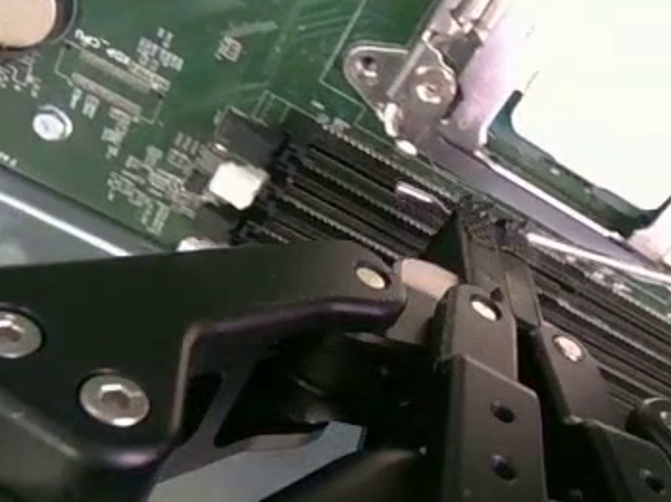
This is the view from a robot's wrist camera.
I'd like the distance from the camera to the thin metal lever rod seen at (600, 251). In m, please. 0.168
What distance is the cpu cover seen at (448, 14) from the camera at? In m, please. 0.144
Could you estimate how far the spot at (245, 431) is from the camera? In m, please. 0.103
